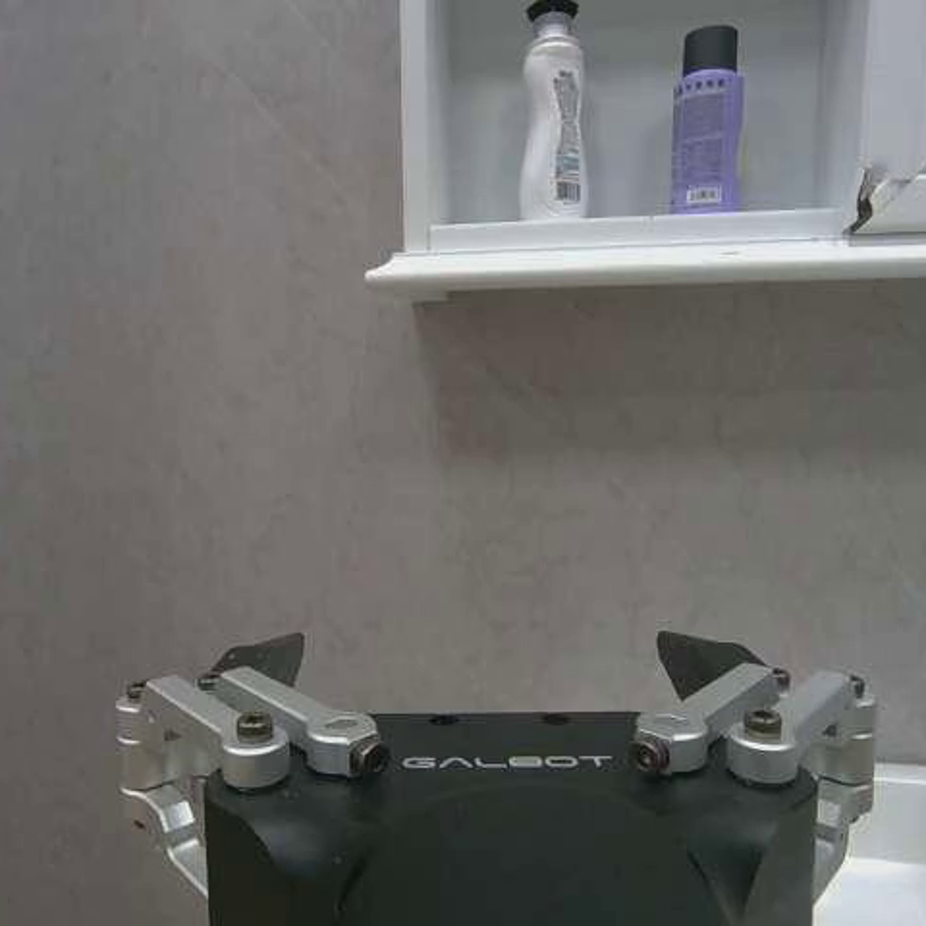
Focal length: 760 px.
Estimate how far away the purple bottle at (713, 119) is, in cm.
46.5
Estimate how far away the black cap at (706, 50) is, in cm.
45.3
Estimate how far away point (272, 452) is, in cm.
63.9
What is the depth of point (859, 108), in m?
0.426
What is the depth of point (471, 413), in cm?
60.1
